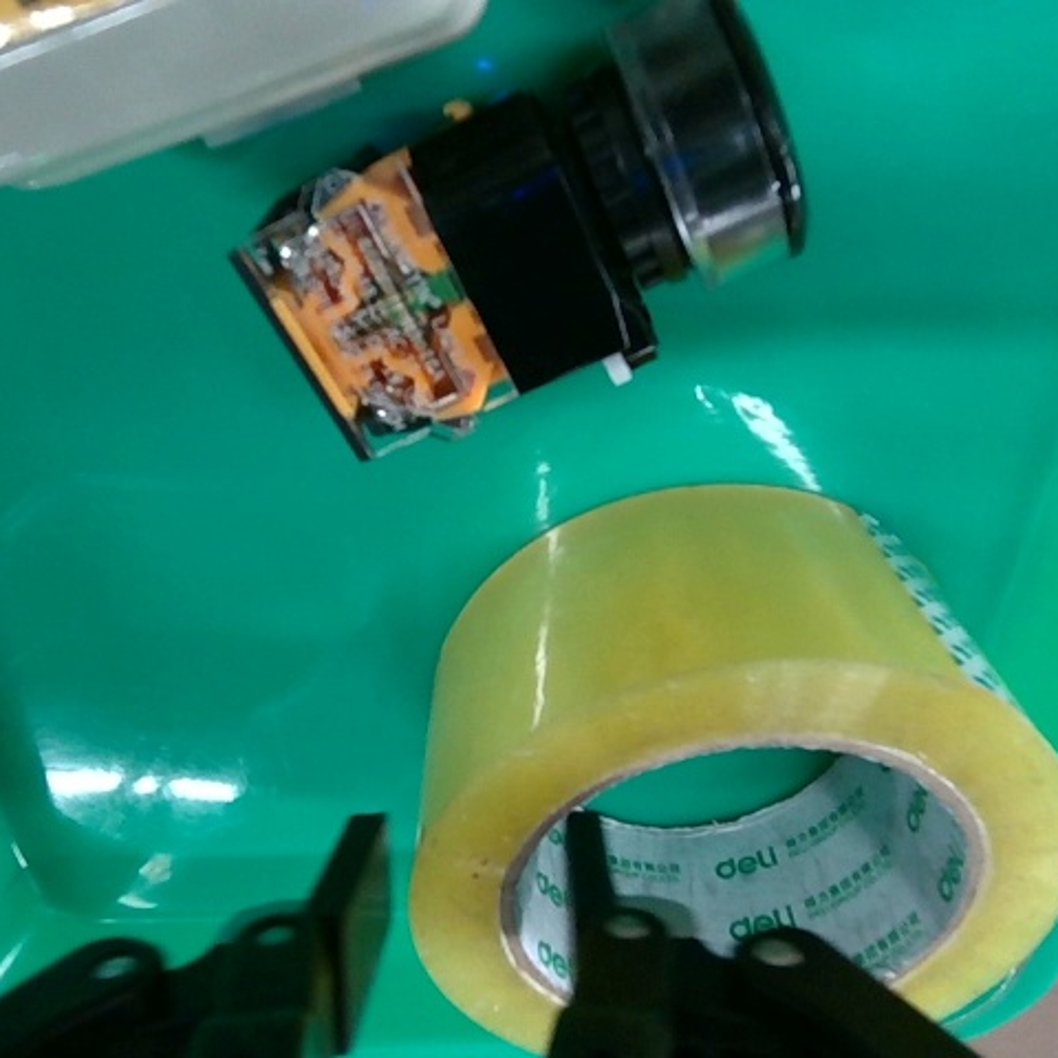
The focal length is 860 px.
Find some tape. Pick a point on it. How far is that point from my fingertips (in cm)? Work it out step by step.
Where the fingertips would meet: pixel (475, 861), depth ≈ 16.4 cm
Tape: pixel (743, 660), depth ≈ 12.0 cm
Ahead = object depth − fingertip depth = 12.0 − 16.4 = -4.4 cm
Right of the fingertips ≈ 4.0 cm
Down from the fingertips ≈ -4.5 cm
Total distance = √(ahead² + right² + down²) = √((-4.4)² + 4.0² + (-4.5)²) = 7.5 cm
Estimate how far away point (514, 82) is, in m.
0.115
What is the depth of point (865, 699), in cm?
12.0
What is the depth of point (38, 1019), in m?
0.098
